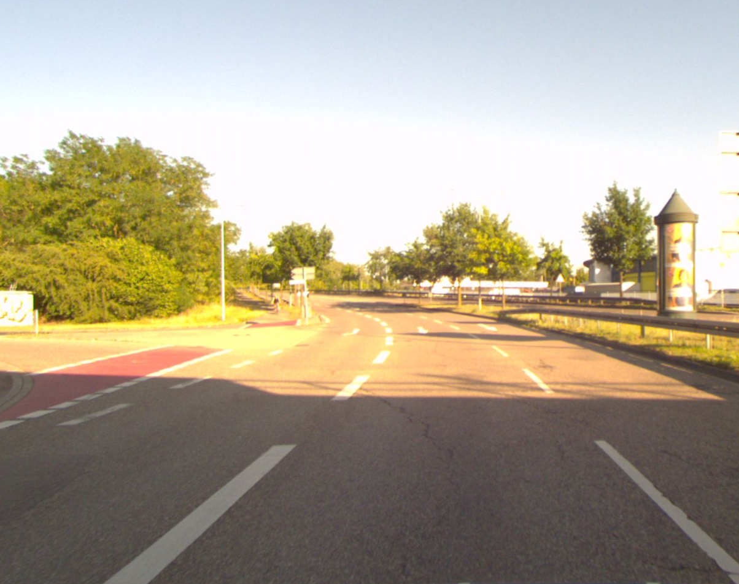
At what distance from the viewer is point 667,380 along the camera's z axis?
9455 mm

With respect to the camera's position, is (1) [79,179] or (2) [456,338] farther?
(1) [79,179]

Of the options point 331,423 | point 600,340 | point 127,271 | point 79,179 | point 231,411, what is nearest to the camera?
point 331,423

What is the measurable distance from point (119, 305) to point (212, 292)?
16.3 metres

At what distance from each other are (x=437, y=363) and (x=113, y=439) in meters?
8.28

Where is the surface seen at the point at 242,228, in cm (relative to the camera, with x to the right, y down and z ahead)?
(-1114, -579, 5477)

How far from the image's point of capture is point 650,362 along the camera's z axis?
12.1 meters

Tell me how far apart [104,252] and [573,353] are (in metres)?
34.6

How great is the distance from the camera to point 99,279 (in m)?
39.0

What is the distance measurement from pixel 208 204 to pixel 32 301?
2248 cm

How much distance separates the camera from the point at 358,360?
15999 mm

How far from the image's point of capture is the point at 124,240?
4653 centimetres

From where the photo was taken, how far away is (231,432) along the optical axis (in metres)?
7.71

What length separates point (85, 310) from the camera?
38.8 meters

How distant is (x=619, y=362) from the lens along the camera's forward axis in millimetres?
12320

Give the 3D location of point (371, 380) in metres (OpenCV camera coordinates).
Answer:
(0.15, 1.88, 11.92)

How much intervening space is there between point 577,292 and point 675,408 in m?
50.9

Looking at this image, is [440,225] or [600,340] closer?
[600,340]

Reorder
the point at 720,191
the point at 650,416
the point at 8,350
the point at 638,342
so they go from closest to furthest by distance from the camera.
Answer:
the point at 650,416 → the point at 720,191 → the point at 638,342 → the point at 8,350

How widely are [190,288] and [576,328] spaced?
120 ft

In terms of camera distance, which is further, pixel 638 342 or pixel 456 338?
pixel 456 338

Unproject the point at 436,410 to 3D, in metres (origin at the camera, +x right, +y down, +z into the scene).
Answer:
(1.07, 1.78, 8.27)

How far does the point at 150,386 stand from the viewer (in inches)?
486
